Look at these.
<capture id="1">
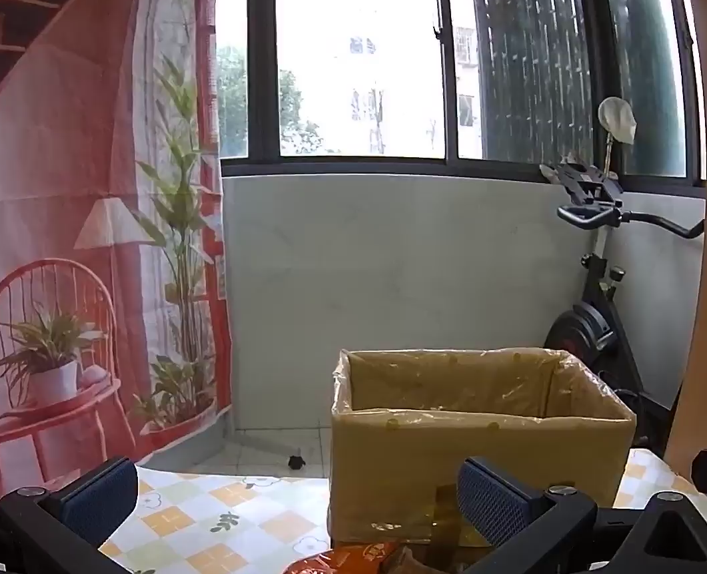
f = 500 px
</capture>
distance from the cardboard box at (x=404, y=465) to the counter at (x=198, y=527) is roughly twenty-nine centimetres
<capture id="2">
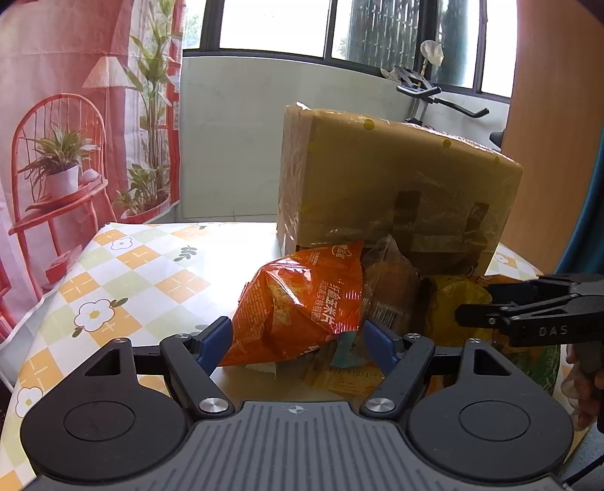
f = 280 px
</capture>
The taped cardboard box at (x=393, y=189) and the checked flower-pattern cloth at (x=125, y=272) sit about thirty-four centimetres from each other.
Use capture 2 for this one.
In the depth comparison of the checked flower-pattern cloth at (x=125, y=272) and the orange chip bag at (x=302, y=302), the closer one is the orange chip bag.
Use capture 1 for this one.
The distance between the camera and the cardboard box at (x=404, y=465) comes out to forty centimetres.
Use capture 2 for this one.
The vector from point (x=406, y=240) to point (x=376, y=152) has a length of ten centimetres.
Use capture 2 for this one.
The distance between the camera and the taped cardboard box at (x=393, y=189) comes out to twenty-five centimetres.
